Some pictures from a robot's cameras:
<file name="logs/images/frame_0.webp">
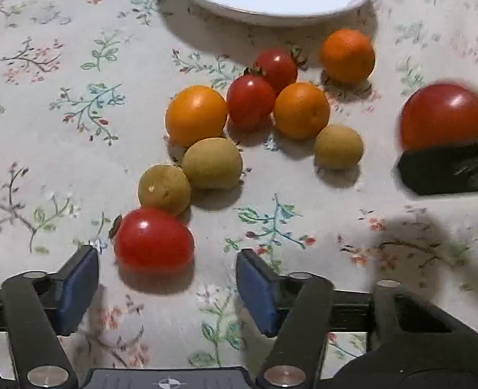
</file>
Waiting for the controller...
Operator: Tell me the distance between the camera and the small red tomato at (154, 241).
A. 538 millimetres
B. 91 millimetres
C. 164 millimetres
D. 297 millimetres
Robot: C.
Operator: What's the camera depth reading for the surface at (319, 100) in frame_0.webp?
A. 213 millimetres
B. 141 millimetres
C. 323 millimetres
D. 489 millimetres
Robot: A.
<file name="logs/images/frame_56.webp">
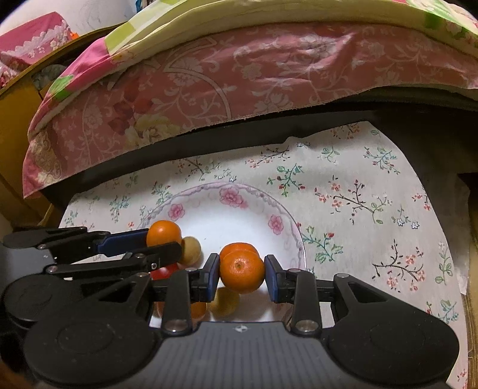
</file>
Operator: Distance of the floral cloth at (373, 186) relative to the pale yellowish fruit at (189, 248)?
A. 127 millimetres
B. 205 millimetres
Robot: B.
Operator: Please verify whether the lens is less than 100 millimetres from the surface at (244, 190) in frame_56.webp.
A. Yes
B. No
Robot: B.
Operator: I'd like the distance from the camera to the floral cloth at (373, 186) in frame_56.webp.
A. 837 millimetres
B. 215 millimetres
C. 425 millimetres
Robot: B.
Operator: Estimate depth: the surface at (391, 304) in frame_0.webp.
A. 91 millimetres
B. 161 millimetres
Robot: A.
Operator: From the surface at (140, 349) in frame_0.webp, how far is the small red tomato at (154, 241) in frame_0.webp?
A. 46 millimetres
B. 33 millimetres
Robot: A.
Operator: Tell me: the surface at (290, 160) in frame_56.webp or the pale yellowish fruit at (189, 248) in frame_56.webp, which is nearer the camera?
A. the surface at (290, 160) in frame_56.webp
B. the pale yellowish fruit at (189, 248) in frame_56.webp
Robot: B.
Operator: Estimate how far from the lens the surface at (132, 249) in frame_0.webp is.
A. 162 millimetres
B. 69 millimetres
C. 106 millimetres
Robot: A.
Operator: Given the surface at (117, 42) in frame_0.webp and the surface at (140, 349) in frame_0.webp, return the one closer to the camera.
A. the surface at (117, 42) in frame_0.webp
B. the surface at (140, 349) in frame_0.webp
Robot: B.
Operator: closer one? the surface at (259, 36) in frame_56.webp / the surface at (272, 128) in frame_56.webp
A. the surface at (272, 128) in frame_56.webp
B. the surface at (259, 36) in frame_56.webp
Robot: B.
